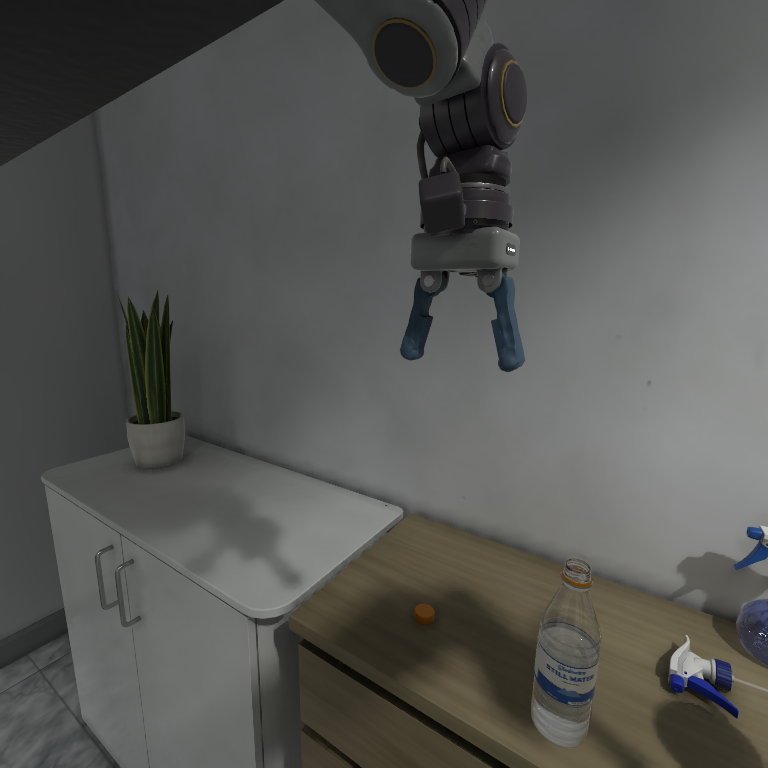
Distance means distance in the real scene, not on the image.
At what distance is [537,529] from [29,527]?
171.7 centimetres

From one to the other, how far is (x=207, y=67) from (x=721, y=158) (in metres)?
1.227

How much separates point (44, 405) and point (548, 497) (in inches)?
65.73

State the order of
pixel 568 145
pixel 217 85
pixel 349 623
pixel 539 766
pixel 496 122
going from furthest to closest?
pixel 217 85 > pixel 568 145 > pixel 349 623 > pixel 539 766 > pixel 496 122

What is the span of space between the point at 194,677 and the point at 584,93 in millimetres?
1257

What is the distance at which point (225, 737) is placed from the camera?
30.49 inches

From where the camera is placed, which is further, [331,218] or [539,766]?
[331,218]

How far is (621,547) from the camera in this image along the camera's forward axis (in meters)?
0.740

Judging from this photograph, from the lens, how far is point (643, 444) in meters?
0.695

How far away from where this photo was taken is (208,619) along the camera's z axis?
2.421 ft

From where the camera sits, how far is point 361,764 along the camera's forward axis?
62.1 cm

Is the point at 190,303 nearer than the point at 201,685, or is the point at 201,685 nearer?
the point at 201,685

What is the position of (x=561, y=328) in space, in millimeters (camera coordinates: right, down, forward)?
(317, -99, 736)

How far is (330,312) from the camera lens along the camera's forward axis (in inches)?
40.30

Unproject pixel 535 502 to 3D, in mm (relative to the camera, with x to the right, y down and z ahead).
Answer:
(299, 234, 814)

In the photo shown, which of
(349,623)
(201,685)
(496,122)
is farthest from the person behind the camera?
(201,685)

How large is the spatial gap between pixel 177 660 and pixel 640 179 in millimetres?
1214

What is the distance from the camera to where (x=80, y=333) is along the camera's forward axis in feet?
5.012

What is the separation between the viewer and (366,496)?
3.399 ft

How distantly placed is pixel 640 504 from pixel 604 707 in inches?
12.76

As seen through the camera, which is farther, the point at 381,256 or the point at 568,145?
the point at 381,256

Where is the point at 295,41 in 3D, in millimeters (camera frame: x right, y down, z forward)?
(-204, -791, 952)

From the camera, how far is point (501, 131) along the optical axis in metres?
0.282
